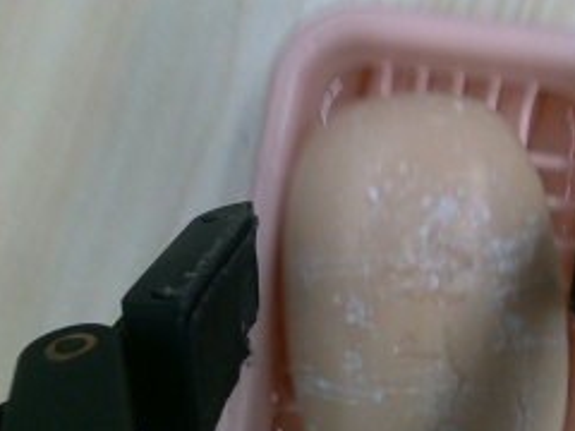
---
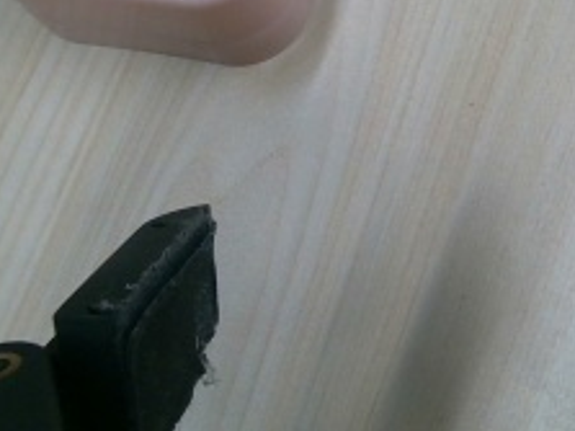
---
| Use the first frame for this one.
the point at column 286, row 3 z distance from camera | 0.151 meters |
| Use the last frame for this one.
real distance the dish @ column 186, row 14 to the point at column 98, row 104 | 0.047 meters |
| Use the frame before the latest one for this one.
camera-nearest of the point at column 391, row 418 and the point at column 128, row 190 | The point at column 391, row 418 |
